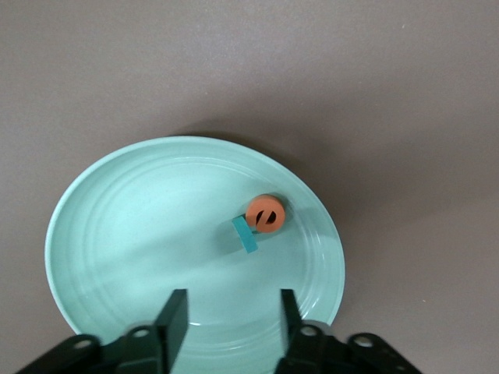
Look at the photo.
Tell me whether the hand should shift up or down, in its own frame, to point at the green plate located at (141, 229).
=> up
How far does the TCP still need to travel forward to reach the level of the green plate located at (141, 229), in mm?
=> 46
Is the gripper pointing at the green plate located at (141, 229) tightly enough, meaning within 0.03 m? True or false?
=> False.
